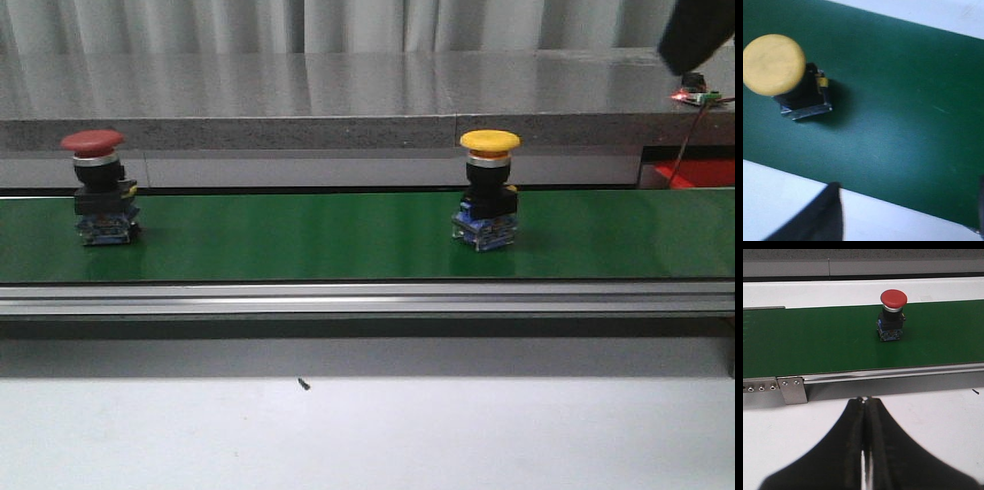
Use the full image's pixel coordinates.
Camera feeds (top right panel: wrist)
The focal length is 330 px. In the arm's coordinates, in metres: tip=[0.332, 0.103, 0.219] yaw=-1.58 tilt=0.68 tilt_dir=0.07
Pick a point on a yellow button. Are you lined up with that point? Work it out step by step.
Yellow button: pixel (772, 64)
Where the gripper would land if lowered vertically: (926, 214)
Error right in the picture: about -0.081 m
Error up in the picture: about 0.084 m
Picture right, in the arm's axes = (cos(yaw), sin(yaw)) = (cos(-1.58), sin(-1.58)) = (-0.009, -1.000)
Picture up, in the arm's axes = (-sin(yaw), cos(yaw)) = (1.000, -0.009)
Move = error right * picture right + error up * picture up = -0.081 * (-0.009, -1.000) + 0.084 * (1.000, -0.009) = (0.085, 0.080) m
Goal = tip + move = (0.332, 0.103) + (0.085, 0.080) = (0.417, 0.183) m
Distance to move = sqrt(0.085^2 + 0.080^2) = 0.117 m
Lined up (within 0.02 m)? 0.117 >= 0.02, so no
